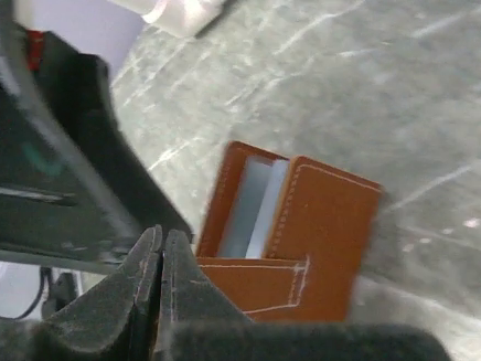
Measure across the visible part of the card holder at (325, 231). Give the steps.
Physical size ≈ 8.0 cm
Edge pixels: (206, 217), (360, 261)
Size in pixels = √((360 - 206)² + (261 - 217)²) = 160 px
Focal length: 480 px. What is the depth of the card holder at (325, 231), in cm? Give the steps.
Depth = focal length · physical size / size in pixels = 480 · 8.0 / 160 = 24.0 cm
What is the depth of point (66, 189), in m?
0.172
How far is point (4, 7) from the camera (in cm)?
17.2
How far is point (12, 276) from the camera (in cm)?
70.2
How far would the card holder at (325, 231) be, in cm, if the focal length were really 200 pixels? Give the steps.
Depth = focal length · physical size / size in pixels = 200 · 8.0 / 160 = 10.0 cm
